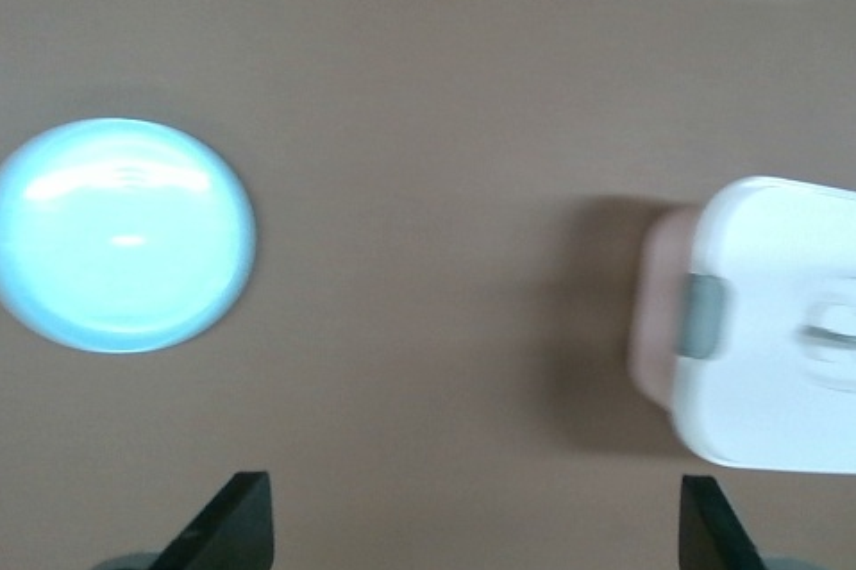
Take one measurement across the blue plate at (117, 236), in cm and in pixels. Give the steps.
True span: about 18.6 cm
Opposite edges: (117, 118), (117, 352)
Span in the image = 352 - 118 = 234 px
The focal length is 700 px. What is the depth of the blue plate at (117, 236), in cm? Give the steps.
Depth = focal length * true span / span in the image = 700 * 18.6 / 234 = 55.6 cm
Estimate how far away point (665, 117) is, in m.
0.692
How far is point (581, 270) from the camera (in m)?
0.675
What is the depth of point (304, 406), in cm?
60.6
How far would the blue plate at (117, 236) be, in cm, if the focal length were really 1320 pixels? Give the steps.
Depth = focal length * true span / span in the image = 1320 * 18.6 / 234 = 104.9 cm
